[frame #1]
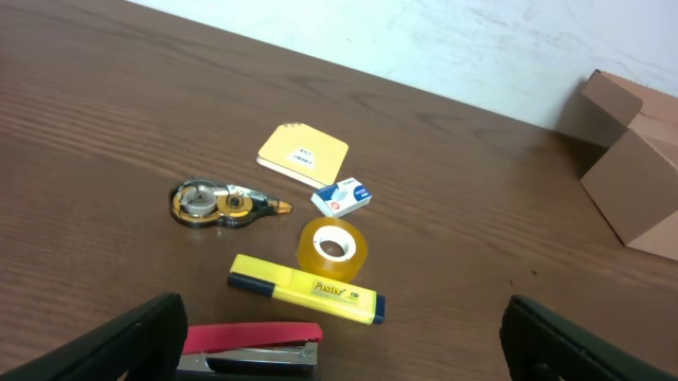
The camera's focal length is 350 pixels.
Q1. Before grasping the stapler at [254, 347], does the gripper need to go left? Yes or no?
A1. Yes.

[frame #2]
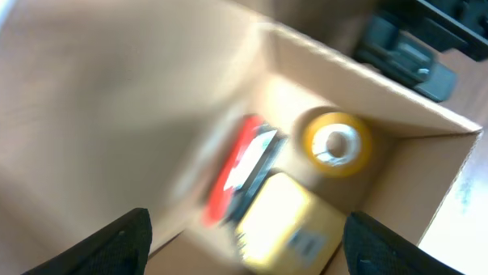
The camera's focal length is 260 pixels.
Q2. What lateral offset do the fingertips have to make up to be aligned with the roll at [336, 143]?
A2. 8.5 cm to the right.

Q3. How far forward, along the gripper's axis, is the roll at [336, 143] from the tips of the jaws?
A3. 14.3 cm.

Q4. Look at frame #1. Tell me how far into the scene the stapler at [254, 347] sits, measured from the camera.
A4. 20.6 cm.

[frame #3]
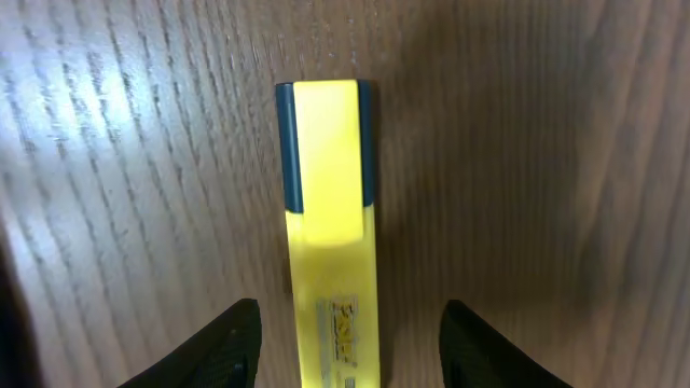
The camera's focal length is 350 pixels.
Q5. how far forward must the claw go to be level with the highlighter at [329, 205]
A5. 0.9 cm.

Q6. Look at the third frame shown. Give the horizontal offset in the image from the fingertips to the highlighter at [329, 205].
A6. 0.4 cm to the left.

